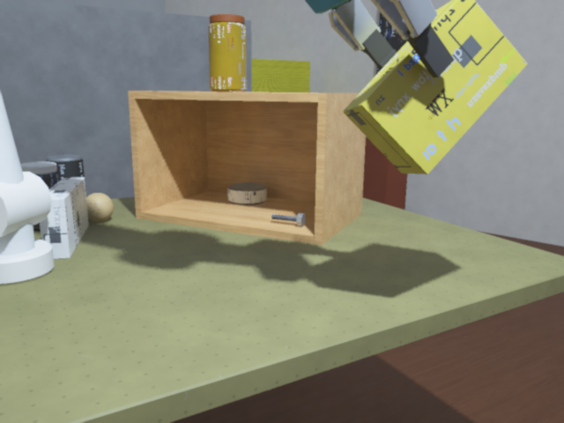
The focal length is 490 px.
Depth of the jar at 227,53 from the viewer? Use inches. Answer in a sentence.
In this image, the depth of the jar at 227,53 is roughly 38.2 inches.

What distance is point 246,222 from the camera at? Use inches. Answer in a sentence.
The camera's distance to point 246,222 comes out to 35.7 inches.

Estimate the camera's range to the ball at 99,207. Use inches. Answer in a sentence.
From the lens, the ball at 99,207 is about 36.2 inches away.

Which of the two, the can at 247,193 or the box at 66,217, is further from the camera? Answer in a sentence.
Of the can at 247,193 and the box at 66,217, the camera is farther from the can.

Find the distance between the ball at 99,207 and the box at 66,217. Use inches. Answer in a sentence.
distance from the ball at 99,207 to the box at 66,217 is roughly 7.4 inches

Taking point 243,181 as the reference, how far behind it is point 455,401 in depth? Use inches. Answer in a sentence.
In this image, point 455,401 is behind point 243,181 by roughly 11.5 inches.

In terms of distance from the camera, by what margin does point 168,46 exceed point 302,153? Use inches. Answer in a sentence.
With point 302,153 set to zero depth, point 168,46 sits at 16.8 inches.

